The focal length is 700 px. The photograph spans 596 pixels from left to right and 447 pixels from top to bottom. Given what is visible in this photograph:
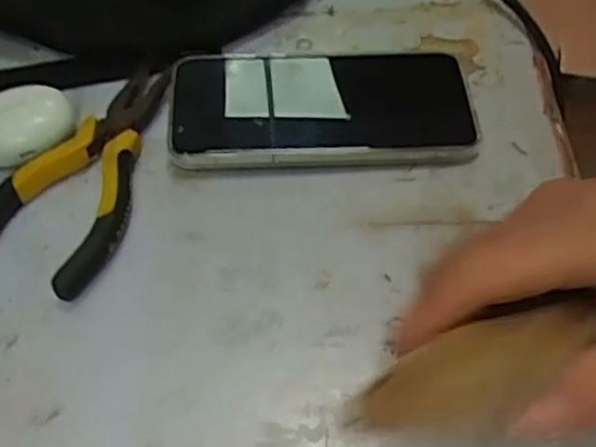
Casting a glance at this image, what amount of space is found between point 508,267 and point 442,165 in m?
0.154

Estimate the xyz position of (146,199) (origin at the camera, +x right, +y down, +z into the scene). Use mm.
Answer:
(-78, -12, 354)

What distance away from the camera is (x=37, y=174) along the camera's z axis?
0.361m

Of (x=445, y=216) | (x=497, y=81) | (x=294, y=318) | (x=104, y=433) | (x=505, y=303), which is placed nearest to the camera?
(x=505, y=303)

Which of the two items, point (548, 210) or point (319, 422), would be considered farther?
point (319, 422)

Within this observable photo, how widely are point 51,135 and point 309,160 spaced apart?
0.456 feet

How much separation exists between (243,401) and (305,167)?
0.426 ft

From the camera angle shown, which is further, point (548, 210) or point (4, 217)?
point (4, 217)

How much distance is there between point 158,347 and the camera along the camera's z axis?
308 millimetres

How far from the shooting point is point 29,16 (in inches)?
16.25

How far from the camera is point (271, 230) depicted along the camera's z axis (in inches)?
13.67

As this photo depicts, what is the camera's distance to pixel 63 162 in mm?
362

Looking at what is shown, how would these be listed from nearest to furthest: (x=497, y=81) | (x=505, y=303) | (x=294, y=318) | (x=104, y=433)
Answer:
(x=505, y=303) → (x=104, y=433) → (x=294, y=318) → (x=497, y=81)

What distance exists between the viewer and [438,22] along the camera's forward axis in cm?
43.3

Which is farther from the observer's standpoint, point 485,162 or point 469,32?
point 469,32

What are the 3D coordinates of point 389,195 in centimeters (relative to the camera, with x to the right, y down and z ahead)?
(4.6, -1.4, 35.9)

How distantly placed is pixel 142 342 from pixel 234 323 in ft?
0.138

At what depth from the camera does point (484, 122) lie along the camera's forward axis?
38.4 centimetres

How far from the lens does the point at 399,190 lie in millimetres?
361

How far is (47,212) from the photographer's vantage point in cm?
35.7

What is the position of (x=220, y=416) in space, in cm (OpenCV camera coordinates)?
(-3.2, 8.1, 28.9)

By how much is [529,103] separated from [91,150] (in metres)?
0.242
